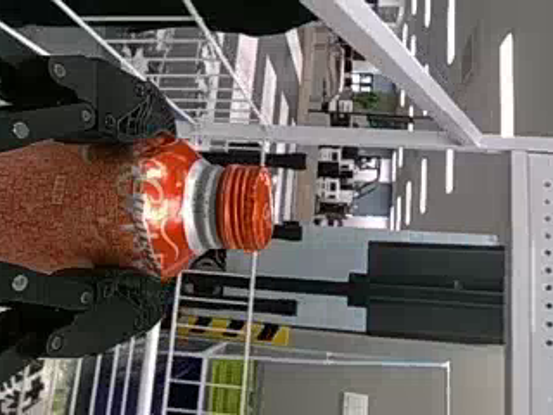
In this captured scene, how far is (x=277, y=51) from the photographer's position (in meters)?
4.92

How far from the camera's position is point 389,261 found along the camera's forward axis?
1274 millimetres

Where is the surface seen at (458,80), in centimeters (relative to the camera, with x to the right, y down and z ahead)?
(288.1, -201.1, 566.8)

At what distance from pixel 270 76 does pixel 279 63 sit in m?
0.61

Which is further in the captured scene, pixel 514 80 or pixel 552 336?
pixel 514 80

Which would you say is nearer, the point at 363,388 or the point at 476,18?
the point at 363,388

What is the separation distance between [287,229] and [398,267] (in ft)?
1.60

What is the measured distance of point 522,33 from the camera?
362.4 cm

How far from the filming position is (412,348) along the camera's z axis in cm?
181.4

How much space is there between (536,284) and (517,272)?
0.064 feet

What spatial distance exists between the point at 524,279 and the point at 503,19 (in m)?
5.02

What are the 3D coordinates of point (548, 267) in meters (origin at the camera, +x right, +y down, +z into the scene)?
(0.250, 0.055, 0.323)

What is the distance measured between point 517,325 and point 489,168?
4.66 meters

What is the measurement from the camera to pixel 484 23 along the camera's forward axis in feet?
15.36

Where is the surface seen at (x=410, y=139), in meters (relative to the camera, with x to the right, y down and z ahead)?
(0.134, -0.069, 0.365)

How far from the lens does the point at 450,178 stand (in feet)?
18.74

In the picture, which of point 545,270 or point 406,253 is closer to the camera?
point 545,270

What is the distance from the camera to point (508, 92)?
3.76 m

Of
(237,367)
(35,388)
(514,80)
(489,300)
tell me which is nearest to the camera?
(35,388)

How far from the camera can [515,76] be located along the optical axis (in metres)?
3.69

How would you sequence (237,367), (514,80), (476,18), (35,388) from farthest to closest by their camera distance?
(476,18) → (514,80) → (237,367) → (35,388)

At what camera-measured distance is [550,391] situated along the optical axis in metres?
0.31

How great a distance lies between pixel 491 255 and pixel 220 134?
1.15 meters
